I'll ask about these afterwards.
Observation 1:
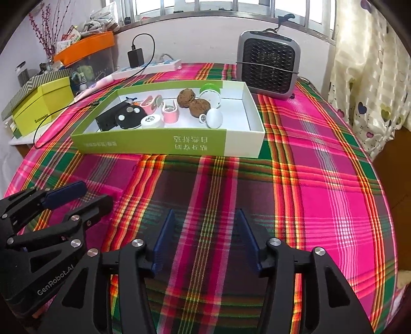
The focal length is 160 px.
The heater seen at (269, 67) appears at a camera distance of 8.6 inches.
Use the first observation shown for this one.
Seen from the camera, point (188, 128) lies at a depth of 5.6 inches.
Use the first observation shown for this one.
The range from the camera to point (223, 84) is 9.2 inches.
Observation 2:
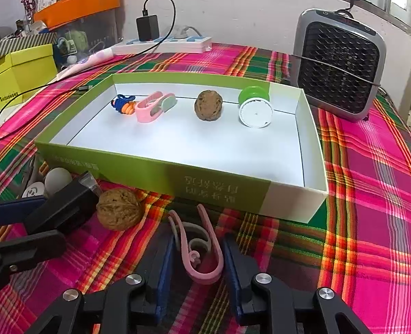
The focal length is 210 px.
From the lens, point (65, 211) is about 4.6 inches away.
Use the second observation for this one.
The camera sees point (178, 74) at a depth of 9.0 inches.
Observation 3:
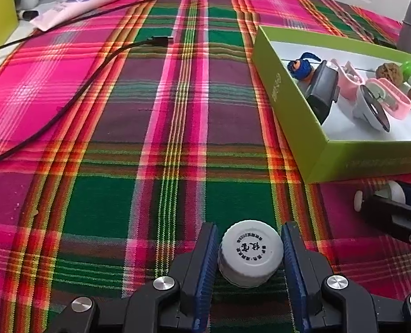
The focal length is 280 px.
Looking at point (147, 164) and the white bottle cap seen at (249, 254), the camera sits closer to the white bottle cap seen at (249, 254).
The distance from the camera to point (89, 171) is 6.0 inches.
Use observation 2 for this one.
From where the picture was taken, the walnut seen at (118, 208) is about 4.7 inches away.
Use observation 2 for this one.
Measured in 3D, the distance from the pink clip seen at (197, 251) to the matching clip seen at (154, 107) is 6.1 inches.
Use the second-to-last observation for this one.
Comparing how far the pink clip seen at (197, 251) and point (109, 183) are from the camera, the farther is point (109, 183).
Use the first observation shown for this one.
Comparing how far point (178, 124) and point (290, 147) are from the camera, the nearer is point (290, 147).
